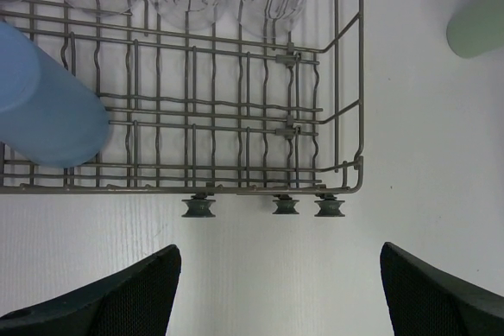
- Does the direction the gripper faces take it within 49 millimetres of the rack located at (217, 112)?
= No
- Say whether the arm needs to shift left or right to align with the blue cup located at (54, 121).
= left
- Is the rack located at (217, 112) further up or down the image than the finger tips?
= Up
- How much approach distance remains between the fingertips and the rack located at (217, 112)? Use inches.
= 9.3
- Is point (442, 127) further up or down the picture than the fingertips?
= Up
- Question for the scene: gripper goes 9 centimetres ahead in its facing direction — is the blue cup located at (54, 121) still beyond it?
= Yes
